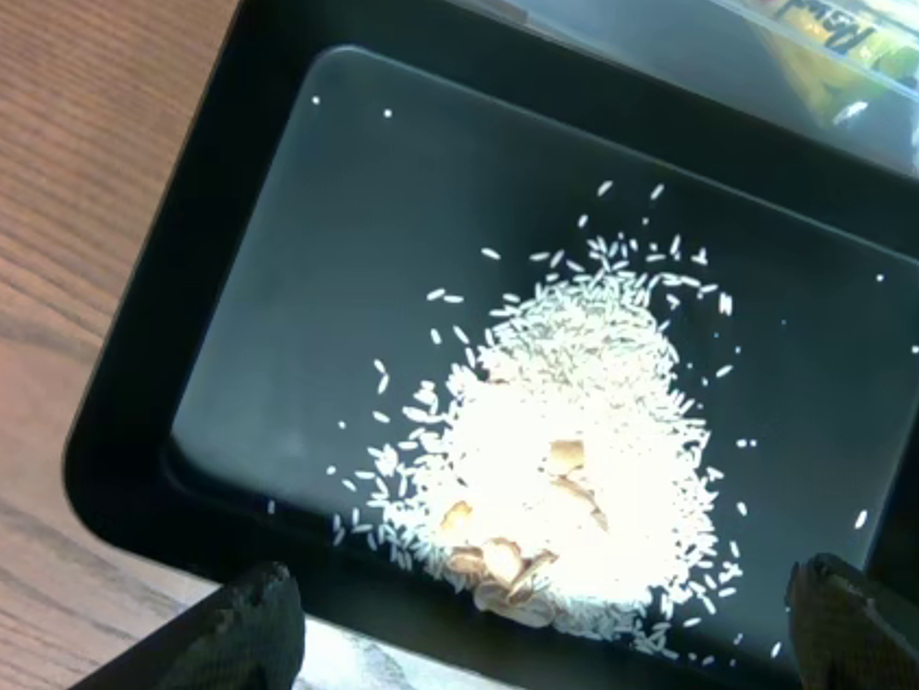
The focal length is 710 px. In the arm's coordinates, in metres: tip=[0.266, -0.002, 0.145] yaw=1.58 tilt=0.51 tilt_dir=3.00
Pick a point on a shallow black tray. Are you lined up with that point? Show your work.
Shallow black tray: at (338, 205)
Spot straight below the gripper: (501, 465)
Gap right in the image ≈ -0.057 m
Gap up in the image ≈ 0.090 m
Image right, in the arm's axes = (cos(yaw), sin(yaw)) = (cos(1.58), sin(1.58)) = (-0.009, 1.000)
Image up, in the arm's axes = (-sin(yaw), cos(yaw)) = (-1.000, -0.009)
Move = gap right × image right + gap up × image up = -0.057 × (-0.009, 1.000) + 0.090 × (-1.000, -0.009) = (-0.089, -0.058) m
Target = tip + move = (0.266, -0.002) + (-0.089, -0.058) = (0.177, -0.060) m
Distance to move = √((-0.089)² + (-0.058)²) = 0.106 m
Lined up (within 0.02 m)? 0.106 ≥ 0.02, so no
